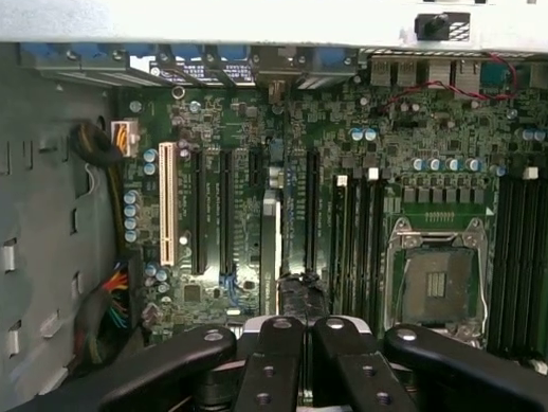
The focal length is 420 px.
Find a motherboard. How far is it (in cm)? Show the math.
Pixel: (358, 184)
Edges: (124, 197), (499, 202)
Apparent span = sqrt((499 - 124)^2 + (202 - 197)^2) = 375 px
Actual span: about 27.3 cm
Distance = focal length * actual span / apparent span = 420 * 27.3 / 375 = 30.6 cm
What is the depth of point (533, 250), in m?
0.31
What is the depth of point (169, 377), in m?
0.09
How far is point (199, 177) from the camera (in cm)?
29.6
